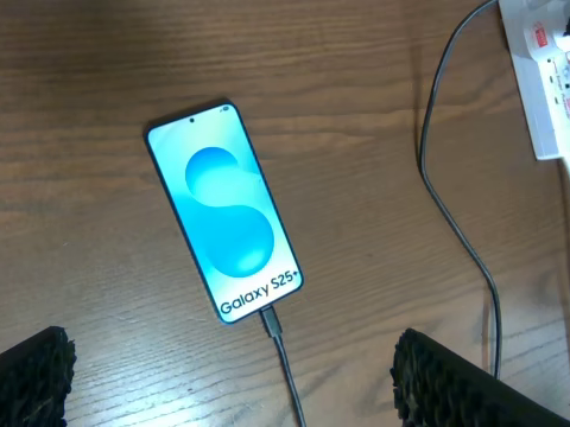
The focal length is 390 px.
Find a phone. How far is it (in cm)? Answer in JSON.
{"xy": [198, 140], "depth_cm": 28.7}
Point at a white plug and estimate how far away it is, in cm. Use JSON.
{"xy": [540, 46], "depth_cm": 36.8}
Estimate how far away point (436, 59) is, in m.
0.376
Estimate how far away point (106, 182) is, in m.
0.273
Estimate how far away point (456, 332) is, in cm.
36.8
